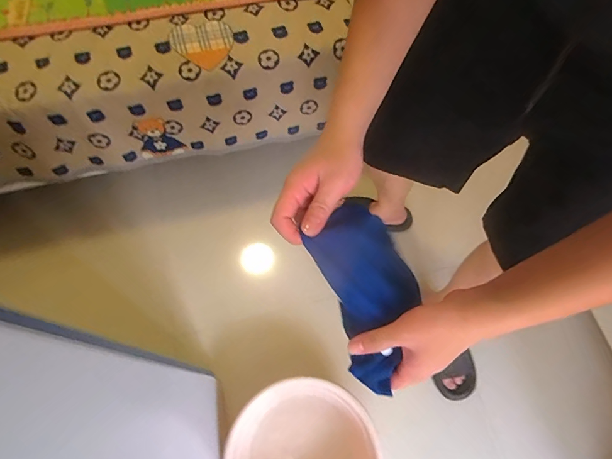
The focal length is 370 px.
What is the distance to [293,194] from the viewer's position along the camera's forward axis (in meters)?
0.367

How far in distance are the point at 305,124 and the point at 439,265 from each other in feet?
2.018

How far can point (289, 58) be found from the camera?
930mm

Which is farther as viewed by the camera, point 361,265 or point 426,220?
point 426,220

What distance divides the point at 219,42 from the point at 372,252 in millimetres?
779

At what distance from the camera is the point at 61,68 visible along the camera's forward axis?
884 millimetres

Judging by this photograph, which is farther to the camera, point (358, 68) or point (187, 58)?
point (187, 58)

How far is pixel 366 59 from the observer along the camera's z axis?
0.397 m

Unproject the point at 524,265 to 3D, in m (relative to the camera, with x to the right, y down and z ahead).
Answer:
(0.214, 0.035, 0.359)

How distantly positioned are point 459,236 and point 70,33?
1146 millimetres

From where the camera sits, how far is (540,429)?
0.992 meters

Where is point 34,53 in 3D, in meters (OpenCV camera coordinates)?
(-0.652, -0.425, 0.886)

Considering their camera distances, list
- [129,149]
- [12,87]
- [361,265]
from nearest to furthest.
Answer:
[361,265] → [12,87] → [129,149]

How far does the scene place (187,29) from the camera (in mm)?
934

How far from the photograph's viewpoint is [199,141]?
107.9cm

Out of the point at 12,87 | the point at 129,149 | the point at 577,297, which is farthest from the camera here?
the point at 129,149

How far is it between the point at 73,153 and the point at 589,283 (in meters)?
1.135

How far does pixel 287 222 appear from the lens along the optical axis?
366 mm

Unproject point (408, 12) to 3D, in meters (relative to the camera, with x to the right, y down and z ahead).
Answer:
(0.111, -0.234, 0.397)

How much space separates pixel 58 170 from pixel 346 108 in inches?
37.85

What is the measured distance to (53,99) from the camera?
86.7 centimetres

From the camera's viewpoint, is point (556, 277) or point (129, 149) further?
point (129, 149)

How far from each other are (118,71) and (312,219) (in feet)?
2.556
